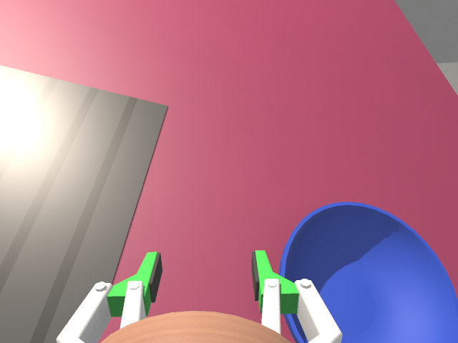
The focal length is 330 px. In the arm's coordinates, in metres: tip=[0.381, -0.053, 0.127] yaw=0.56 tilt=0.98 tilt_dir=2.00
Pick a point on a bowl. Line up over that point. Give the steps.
Bowl: pixel (371, 276)
Going straight down, the gripper lands at: (189, 292)
Error right in the picture ≈ 0.156 m
Error up in the picture ≈ 0.015 m
Picture right, in the arm's axes = (cos(yaw), sin(yaw)) = (cos(0.56), sin(0.56)) = (0.847, 0.531)
Picture up, in the arm's axes = (-sin(yaw), cos(yaw)) = (-0.531, 0.847)
Move = error right · picture right + error up · picture up = 0.156 · (0.847, 0.531) + 0.015 · (-0.531, 0.847) = (0.124, 0.096) m
Target = tip + move = (0.381, -0.053) + (0.124, 0.096) = (0.505, 0.043) m
Distance to move = √(0.124² + 0.096²) = 0.157 m
Lined up to begin with (within 0.02 m)? 0.157 ≥ 0.02, so no
